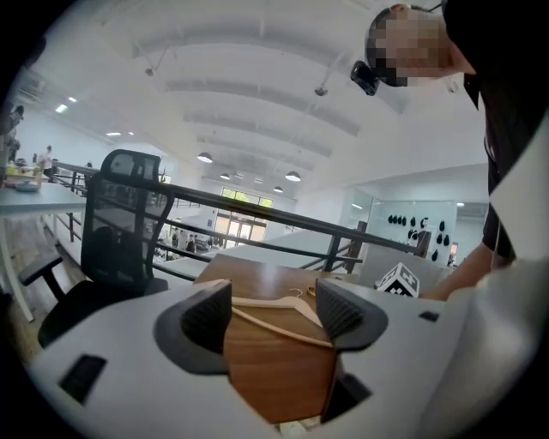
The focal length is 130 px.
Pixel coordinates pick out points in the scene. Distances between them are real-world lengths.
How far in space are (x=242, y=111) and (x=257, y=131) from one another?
33.03 inches

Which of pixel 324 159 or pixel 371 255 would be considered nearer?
pixel 371 255

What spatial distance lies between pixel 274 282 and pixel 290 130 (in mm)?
4447

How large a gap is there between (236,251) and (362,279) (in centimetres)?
202.3

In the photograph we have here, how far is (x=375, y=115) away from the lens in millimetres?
2021

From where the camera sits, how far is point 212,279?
0.39 m

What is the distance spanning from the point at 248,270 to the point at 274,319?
26.6 centimetres

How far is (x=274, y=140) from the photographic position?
4.32 metres

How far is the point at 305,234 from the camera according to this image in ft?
7.99

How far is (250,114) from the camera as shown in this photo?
127.89 inches

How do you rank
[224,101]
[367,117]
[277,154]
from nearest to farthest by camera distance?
1. [367,117]
2. [224,101]
3. [277,154]

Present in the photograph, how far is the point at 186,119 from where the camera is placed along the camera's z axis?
11.025 ft

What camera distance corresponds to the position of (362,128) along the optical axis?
262.4 centimetres

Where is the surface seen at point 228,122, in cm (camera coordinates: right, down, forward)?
(-155.0, -321.5, 363.8)

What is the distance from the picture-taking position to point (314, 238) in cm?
243.0

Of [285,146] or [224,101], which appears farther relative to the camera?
[285,146]

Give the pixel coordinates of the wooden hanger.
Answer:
(274,303)

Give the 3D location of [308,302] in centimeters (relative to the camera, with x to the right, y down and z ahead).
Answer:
(11.6, 29.4, 39.1)
